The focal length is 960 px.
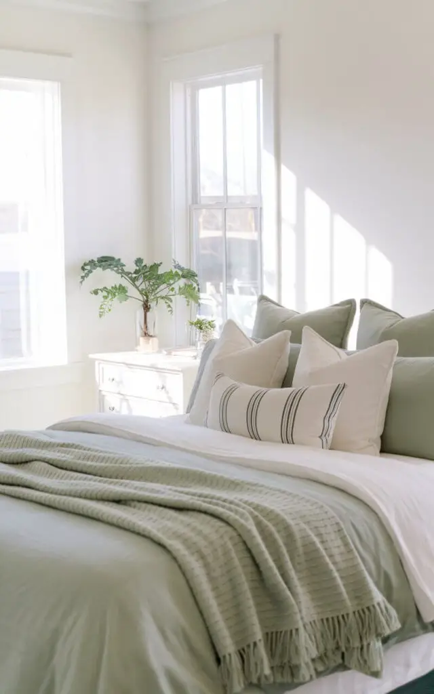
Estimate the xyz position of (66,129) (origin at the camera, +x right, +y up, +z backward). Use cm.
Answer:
(-83, 121, -533)

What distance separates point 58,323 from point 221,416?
2266 millimetres

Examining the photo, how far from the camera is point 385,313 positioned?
3600mm

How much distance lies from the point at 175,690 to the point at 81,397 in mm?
3591

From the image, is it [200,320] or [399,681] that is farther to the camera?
[200,320]

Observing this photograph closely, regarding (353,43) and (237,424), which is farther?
(353,43)

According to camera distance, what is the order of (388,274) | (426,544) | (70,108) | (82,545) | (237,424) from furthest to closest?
(70,108) → (388,274) → (237,424) → (426,544) → (82,545)

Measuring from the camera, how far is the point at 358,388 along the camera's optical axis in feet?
10.5

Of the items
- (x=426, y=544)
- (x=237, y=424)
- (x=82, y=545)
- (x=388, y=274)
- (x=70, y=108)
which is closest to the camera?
(x=82, y=545)

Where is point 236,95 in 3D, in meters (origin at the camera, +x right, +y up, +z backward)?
(0.10, 1.37, -5.21)

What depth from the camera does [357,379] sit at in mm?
3229

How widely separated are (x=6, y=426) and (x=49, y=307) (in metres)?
0.72

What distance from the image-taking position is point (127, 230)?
5.68 m

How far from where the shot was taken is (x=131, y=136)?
5.64m

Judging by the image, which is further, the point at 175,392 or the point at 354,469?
the point at 175,392

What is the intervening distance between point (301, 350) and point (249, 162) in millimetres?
1957

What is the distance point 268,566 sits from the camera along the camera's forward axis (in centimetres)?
233

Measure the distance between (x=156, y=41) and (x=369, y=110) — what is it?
174cm

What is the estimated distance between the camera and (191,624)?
7.20ft

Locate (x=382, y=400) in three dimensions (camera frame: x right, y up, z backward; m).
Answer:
(0.55, -0.18, -3.20)

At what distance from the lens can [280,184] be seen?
4.89 meters

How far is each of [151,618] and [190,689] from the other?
0.17m

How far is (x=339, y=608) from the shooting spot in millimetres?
2430
